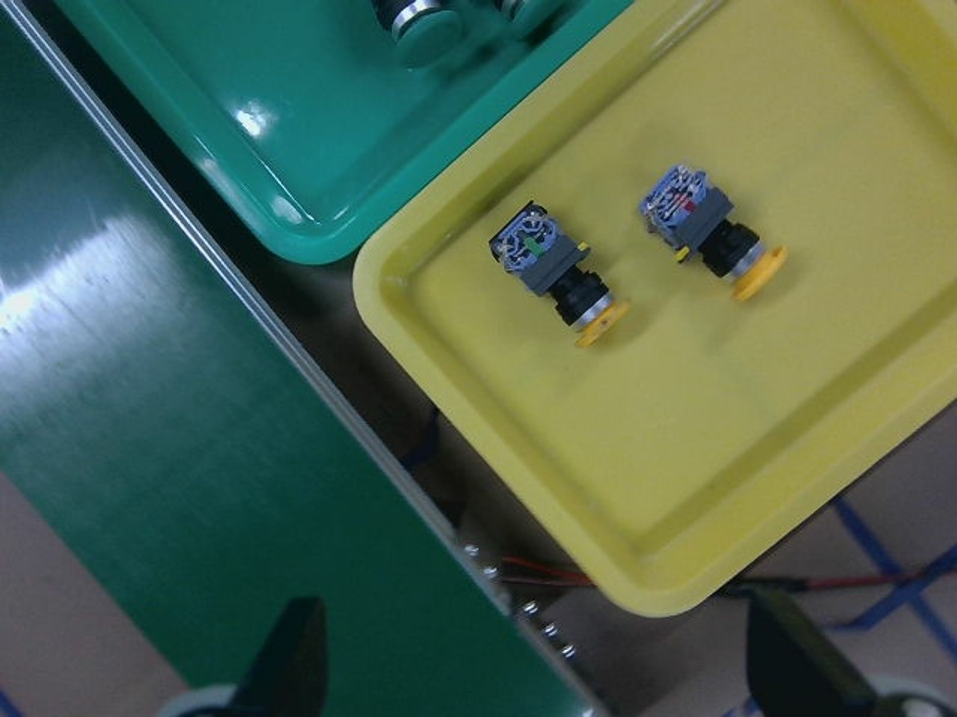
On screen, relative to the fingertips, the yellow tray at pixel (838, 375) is higher.
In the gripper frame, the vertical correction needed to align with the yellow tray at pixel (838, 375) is 1 inch up.
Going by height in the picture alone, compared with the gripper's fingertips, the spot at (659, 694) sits lower.
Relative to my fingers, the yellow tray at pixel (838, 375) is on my right.
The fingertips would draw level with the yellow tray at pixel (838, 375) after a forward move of 9 inches.
